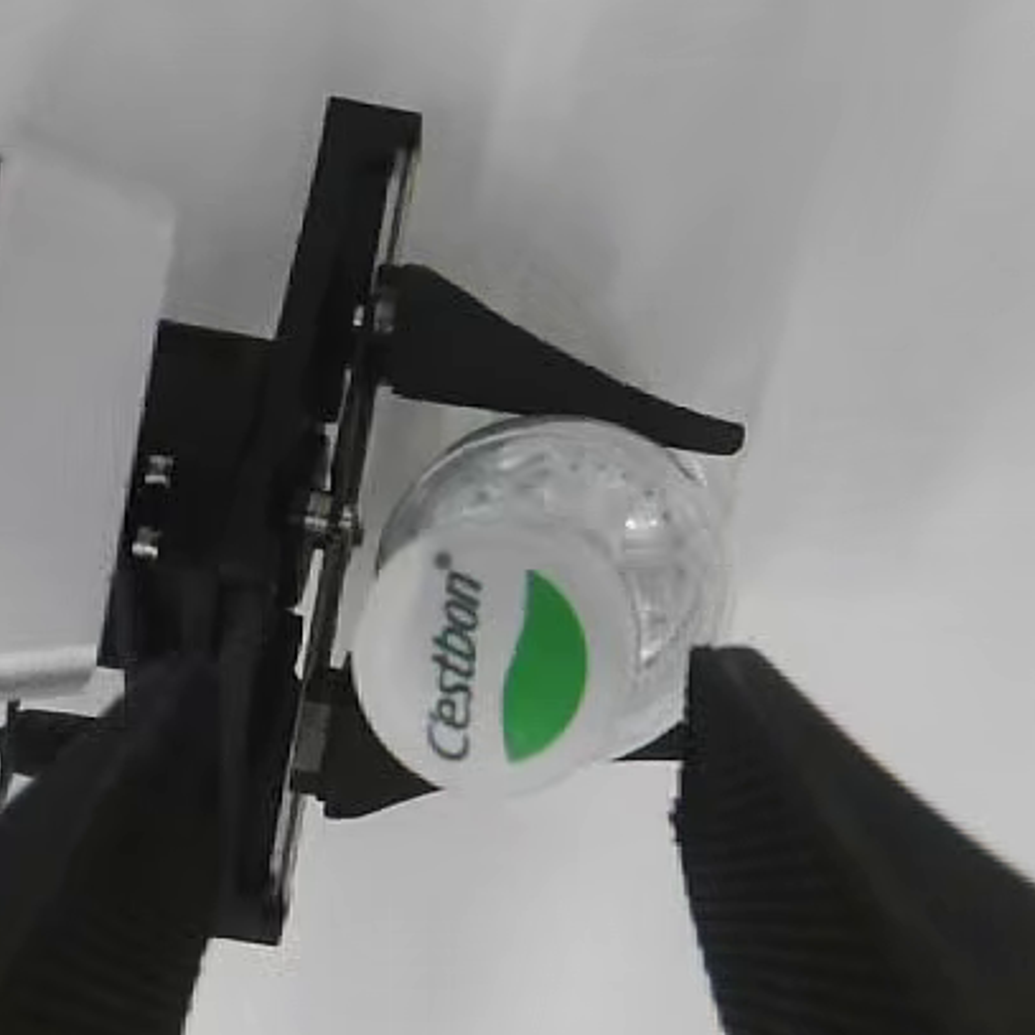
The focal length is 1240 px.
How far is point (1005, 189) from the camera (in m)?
0.284
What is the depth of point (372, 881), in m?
0.334
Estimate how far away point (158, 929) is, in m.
0.098
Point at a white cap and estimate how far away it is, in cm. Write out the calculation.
Pixel: (499, 631)
Edges: (354, 657), (637, 657)
Apparent size = 637 - 354 = 283 px
True size ≈ 3.0 cm
Distance from the camera = focal length * true size / apparent size = 1240 * 3.0 / 283 = 13.1 cm
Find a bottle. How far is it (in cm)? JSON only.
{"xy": [545, 593], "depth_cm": 13.0}
